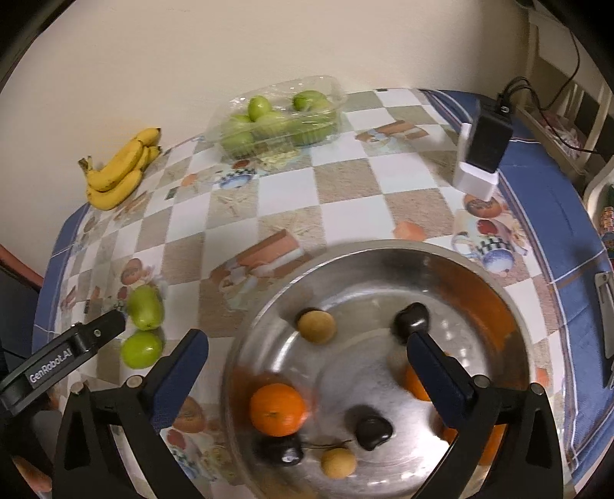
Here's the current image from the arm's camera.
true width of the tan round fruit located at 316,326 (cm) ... 2.6
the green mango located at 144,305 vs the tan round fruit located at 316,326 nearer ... tan round fruit
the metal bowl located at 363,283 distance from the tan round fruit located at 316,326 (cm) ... 5.1
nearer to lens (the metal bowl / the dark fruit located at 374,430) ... dark fruit
